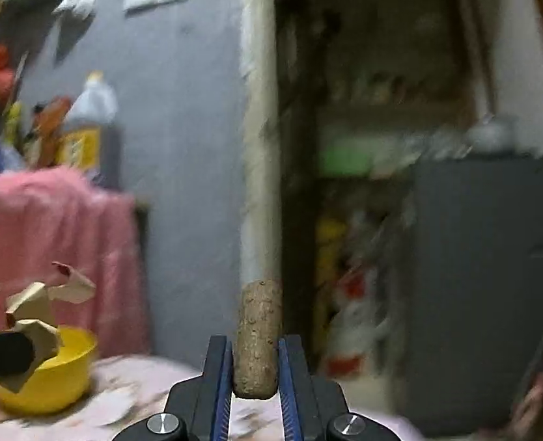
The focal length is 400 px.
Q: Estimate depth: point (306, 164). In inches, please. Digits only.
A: 62
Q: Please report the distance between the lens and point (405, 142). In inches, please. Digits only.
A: 77
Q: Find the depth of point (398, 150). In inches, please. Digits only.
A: 77
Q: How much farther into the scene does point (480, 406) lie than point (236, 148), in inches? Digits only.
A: 9
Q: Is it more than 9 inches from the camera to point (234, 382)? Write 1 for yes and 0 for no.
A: 0
